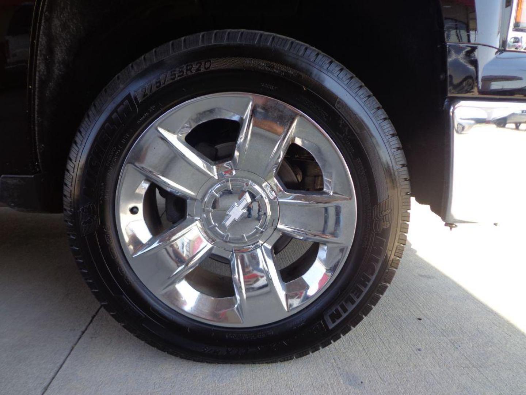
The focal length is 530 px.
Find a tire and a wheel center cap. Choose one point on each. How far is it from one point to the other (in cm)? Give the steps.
Tire: pixel (266, 81), depth ≈ 120.4 cm
Wheel center cap: pixel (240, 213), depth ≈ 125.1 cm
Gap in the image plane ≈ 30.9 cm
Depth gap = 125.1 - 120.4 = 4.7 cm
Total distance = √(gap in the image plane² + depth gap²) = √(30.9² + 4.7²) = 31.3 cm
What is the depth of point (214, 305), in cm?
128.6
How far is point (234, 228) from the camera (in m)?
1.27
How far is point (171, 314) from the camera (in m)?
1.28
